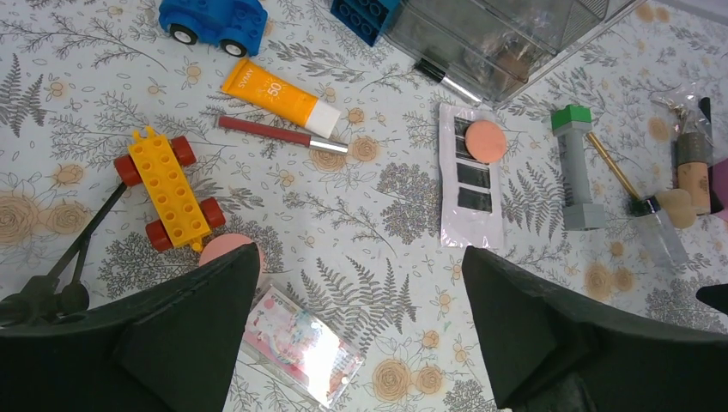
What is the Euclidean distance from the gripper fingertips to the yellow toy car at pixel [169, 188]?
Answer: Around 23.6 centimeters to the yellow toy car at pixel [169, 188].
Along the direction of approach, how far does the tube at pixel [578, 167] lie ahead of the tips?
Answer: Estimated 25.2 centimeters.
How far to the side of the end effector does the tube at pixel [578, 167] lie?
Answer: Should be 26.6 centimeters right.
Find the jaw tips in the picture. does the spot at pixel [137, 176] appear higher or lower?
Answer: The spot at pixel [137, 176] is higher in the picture.
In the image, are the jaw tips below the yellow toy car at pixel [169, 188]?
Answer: Yes.
